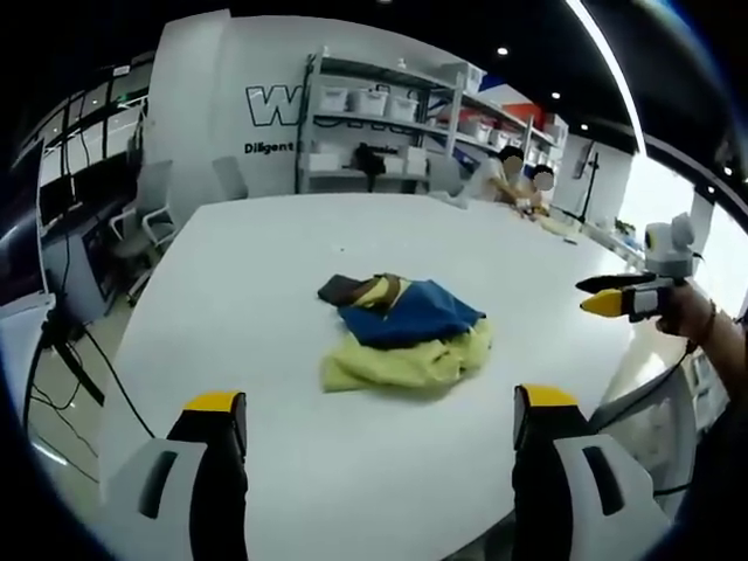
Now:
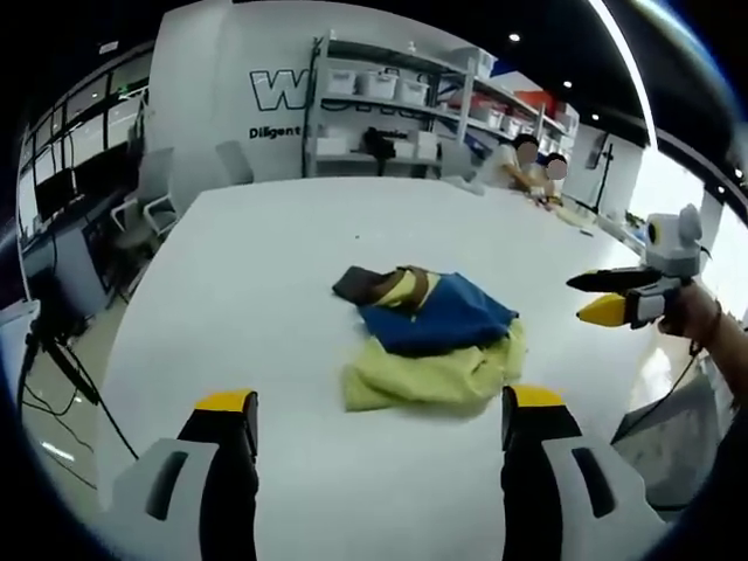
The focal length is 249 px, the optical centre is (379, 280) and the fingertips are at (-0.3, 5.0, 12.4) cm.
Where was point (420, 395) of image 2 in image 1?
[388, 380]
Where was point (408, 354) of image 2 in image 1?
[380, 347]
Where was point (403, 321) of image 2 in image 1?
[376, 319]
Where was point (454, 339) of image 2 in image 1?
[419, 334]
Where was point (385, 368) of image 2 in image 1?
[358, 358]
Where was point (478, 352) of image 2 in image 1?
[440, 345]
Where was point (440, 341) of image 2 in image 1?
[407, 336]
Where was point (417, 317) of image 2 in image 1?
[389, 316]
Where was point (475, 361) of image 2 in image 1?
[435, 352]
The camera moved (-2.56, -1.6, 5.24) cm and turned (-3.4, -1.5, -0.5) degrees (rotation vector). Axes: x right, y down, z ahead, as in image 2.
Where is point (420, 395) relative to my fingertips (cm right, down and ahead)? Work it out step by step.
Same point in image 1: (388, 380)
Lens distortion: too large to triangulate
Depth by eye ≈ 22.3 cm
Right of the camera ≈ 4.0 cm
Down from the camera ≈ 11.3 cm
Offset = (right, down, depth) − fingertips = (4.0, 11.3, 22.3) − (-0.3, 5.0, 12.4) = (4.3, 6.3, 9.9) cm
Would closing now pinch that exact spot? no
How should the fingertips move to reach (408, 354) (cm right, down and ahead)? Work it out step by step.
Same point in image 1: (380, 347)
Lens distortion: small
Without the rotation = (380, 347) rotated by (3.4, 1.5, 0.5) degrees = (386, 331)
Shift in y = 331 − 354 = -23 px
Pixels from centre = 331 − 280 = 51 px
Depth = (focal length × move down − pixels from centre × move ahead) / shift = (249 × (-1.6) − 51 × 5.24) / (-23) = (-398.4 − 267.24) / (-23) = -665.64 / (-23) = 28.9 cm
Right of the camera ≈ 3.5 cm
Down from the camera ≈ 9.0 cm
Offset = (right, down, depth) − fingertips = (3.5, 9.0, 28.9) − (-0.3, 5.0, 12.4) = (3.8, 4.0, 16.5) cm
Would closing now pinch that exact spot? no
